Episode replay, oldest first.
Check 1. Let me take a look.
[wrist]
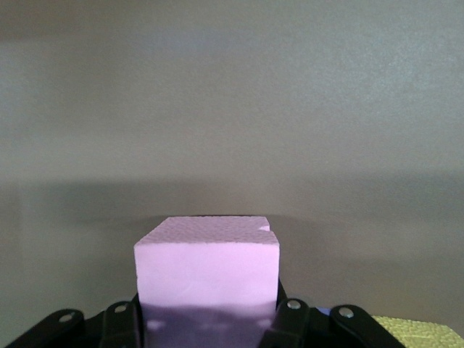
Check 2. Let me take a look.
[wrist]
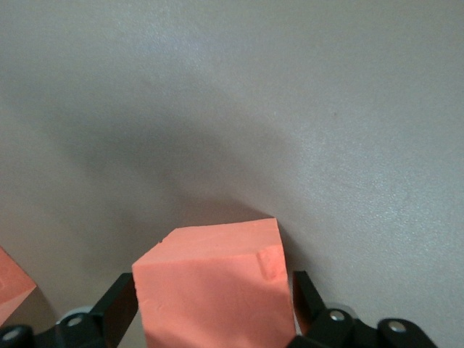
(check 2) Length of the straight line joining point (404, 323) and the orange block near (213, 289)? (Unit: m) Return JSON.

{"answer_m": 0.069}

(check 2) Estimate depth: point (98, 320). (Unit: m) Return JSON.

{"answer_m": 0.113}

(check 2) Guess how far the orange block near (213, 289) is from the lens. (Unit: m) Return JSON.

{"answer_m": 0.110}

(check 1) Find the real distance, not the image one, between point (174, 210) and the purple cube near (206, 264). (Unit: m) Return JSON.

{"answer_m": 0.090}

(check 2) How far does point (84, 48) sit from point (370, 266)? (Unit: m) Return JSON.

{"answer_m": 0.215}

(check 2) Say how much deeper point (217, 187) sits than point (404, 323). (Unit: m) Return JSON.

{"answer_m": 0.071}

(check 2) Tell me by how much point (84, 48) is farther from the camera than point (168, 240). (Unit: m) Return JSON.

{"answer_m": 0.025}

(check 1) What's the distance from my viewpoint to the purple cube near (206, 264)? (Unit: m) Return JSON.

{"answer_m": 0.109}

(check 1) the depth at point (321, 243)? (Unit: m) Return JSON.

{"answer_m": 0.191}

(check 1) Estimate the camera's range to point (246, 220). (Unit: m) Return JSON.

{"answer_m": 0.165}

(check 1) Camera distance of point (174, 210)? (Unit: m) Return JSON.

{"answer_m": 0.194}

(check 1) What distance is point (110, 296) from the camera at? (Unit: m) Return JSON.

{"answer_m": 0.208}

